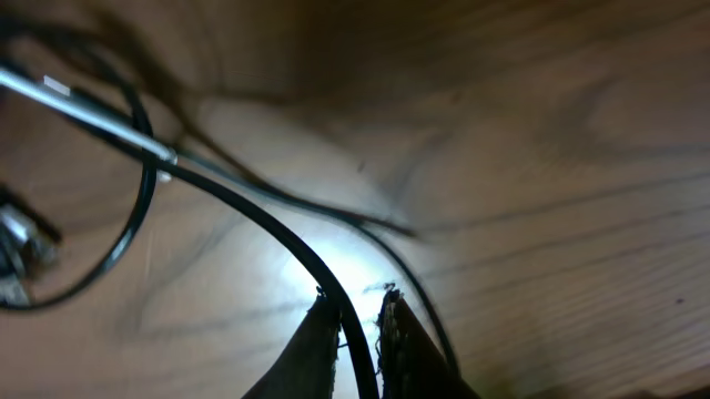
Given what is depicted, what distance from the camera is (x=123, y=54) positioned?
0.479 feet

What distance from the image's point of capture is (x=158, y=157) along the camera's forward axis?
158 millimetres

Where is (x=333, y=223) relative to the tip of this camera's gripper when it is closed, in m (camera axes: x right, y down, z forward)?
(-0.009, -0.023, 0.076)

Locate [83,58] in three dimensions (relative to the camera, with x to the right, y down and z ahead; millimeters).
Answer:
(-109, -57, 145)

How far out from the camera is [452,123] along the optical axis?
0.529 ft

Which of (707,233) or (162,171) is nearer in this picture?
(162,171)

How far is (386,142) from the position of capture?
162mm

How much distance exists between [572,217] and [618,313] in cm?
6.6

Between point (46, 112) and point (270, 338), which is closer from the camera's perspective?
point (46, 112)

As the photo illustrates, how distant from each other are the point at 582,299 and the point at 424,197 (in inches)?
4.19

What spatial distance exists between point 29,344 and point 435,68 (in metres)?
0.238

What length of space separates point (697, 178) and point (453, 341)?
0.145 m

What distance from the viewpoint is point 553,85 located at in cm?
15.9

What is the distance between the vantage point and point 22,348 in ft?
0.590

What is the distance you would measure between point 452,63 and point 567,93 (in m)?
0.055

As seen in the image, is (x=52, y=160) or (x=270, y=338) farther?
(x=270, y=338)

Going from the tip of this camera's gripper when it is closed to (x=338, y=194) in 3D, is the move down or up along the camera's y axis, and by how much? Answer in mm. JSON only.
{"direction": "up", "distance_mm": 36}

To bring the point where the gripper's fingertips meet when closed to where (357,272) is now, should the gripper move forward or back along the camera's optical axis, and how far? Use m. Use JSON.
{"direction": "forward", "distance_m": 0.084}

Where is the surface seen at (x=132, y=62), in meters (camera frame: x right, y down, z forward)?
(-0.090, -0.056, 0.147)

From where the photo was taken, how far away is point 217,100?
0.153 m

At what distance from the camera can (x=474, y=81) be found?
0.516 feet

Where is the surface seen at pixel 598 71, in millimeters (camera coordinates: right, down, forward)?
(110, -56, 159)

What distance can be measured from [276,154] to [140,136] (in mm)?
59

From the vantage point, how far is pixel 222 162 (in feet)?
0.526

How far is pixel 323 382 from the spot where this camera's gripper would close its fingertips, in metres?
0.025
